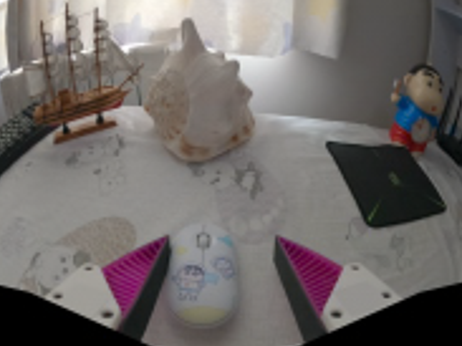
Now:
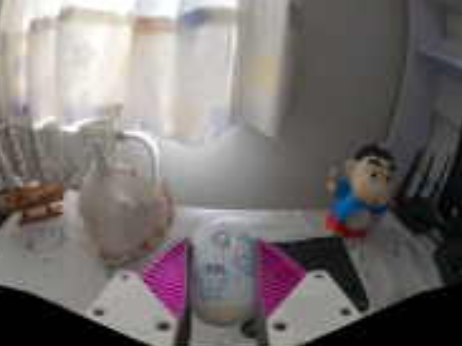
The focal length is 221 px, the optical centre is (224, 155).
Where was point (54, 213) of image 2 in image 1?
[106, 124]
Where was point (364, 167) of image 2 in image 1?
[421, 78]
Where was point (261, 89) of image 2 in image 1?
[319, 15]
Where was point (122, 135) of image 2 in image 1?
hidden
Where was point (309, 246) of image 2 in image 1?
[385, 150]
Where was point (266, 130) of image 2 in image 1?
[326, 51]
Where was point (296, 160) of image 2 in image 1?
[349, 88]
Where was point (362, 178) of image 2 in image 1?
[420, 87]
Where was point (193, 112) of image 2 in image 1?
[265, 22]
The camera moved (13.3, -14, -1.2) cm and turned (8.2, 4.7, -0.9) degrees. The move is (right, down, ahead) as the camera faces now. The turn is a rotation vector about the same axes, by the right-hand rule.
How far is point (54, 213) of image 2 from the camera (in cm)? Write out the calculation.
Same point in image 1: (106, 124)
Lens distortion: too large to triangulate
Depth by eye ≈ 36.9 cm
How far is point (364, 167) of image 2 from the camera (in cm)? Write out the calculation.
Same point in image 1: (421, 78)
Lens distortion: too large to triangulate
Depth by eye ≈ 37.7 cm
